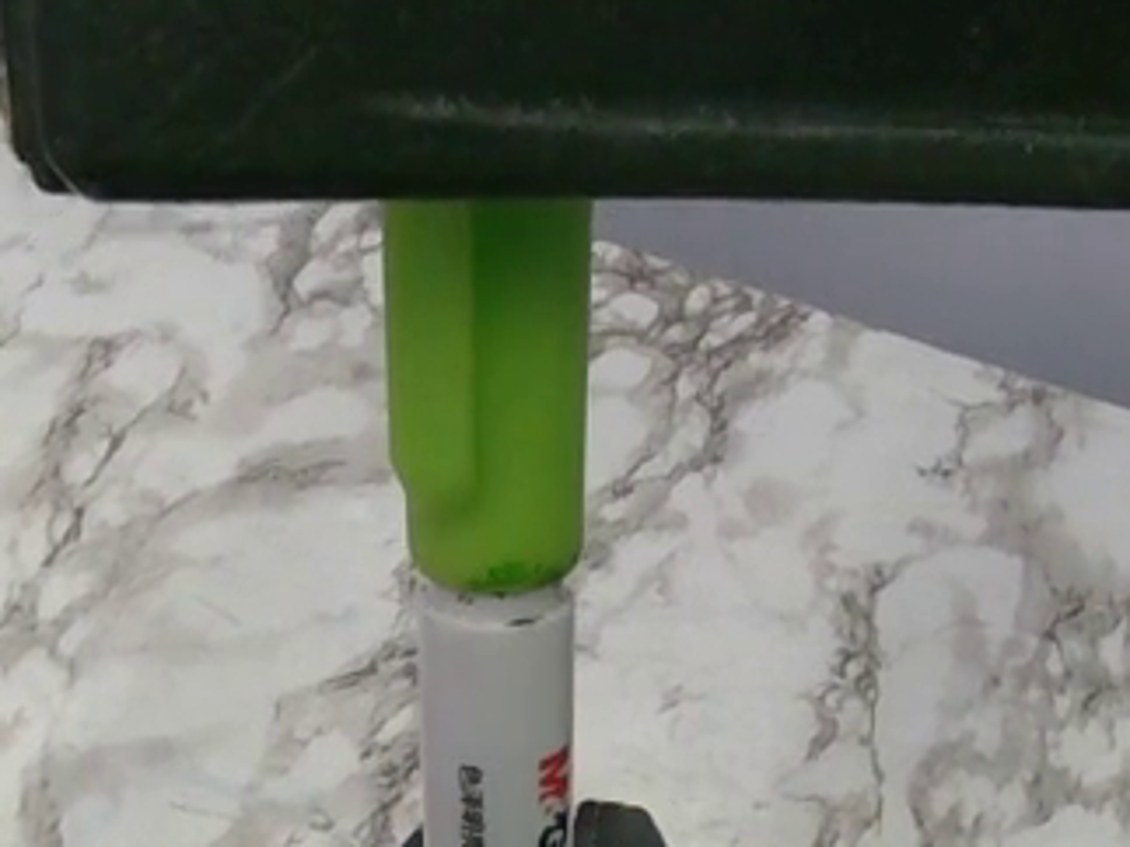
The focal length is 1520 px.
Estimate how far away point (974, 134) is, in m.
0.078
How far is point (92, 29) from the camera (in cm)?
6.4
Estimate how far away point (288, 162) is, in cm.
6.8
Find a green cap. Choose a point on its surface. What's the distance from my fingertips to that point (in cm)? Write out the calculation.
Where the fingertips would meet: pixel (527, 841), depth ≈ 14.9 cm
Green cap: pixel (481, 257), depth ≈ 8.2 cm
Ahead = object depth - fingertip depth = 8.2 - 14.9 = -6.7 cm
Right of the fingertips ≈ 0.1 cm
Down from the fingertips ≈ -4.0 cm
Total distance = √(ahead² + right² + down²) = √((-6.7)² + 0.1² + (-4.0)²) = 7.8 cm
